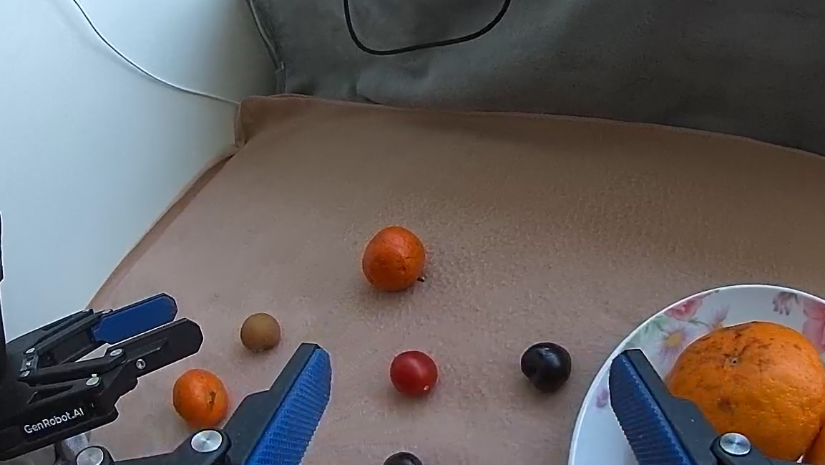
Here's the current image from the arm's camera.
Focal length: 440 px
If the picture were rotated 270 degrees clockwise, would the cherry tomato at x=413, y=374 appear below or above the large orange at x=755, y=377?
Answer: Below.
Looking from the camera, on which side of the large orange at x=755, y=377 would you fail to find the cherry tomato at x=413, y=374, left or right?
Answer: Right.
Pulled directly away from the camera, would the cherry tomato at x=413, y=374 lead the way ahead of the large orange at x=755, y=377?
Answer: Yes.
In a re-render with exponential distance fog, which would show stronger contrast, the cherry tomato at x=413, y=374 or the large orange at x=755, y=377?
Answer: The large orange.
